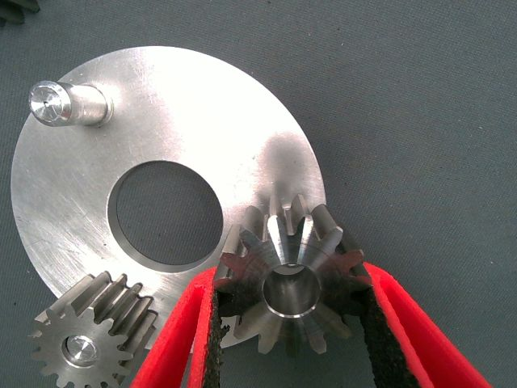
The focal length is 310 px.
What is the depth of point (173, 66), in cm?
11.8
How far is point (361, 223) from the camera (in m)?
0.135
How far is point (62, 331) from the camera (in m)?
0.122
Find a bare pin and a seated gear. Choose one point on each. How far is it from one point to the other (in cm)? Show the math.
Bare pin: at (60, 106), depth ≈ 10.3 cm
Seated gear: at (89, 343), depth ≈ 12.3 cm
Gap across the image ≈ 8.9 cm
Depth gap = 12.3 − 10.3 = 2.0 cm
Distance = √(gap across the image² + depth gap²) = √(8.9² + 2.0²) = 9.1 cm
